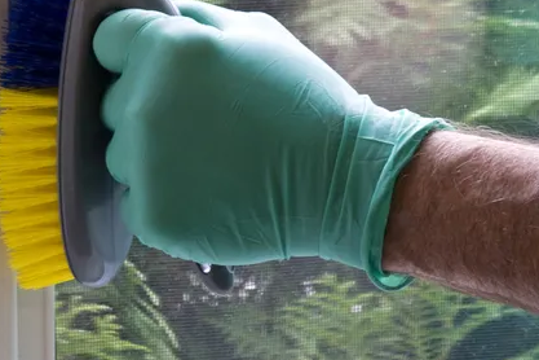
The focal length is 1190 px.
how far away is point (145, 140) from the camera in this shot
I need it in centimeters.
47.3 cm.
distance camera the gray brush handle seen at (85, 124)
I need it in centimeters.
50.6 cm.
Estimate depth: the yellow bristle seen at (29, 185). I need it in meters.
0.519 m.
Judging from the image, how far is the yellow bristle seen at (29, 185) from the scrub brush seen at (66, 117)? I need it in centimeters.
4.0 cm.
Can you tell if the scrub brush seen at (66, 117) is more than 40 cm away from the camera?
Yes.
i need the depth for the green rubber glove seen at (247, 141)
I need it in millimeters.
469 mm.
